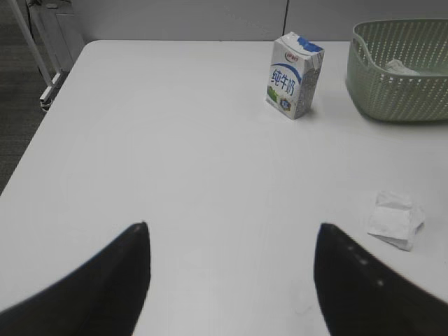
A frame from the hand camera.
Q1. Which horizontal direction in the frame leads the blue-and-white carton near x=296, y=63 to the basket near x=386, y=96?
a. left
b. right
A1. b. right

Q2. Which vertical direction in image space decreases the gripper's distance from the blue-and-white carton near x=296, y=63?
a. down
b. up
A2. b. up

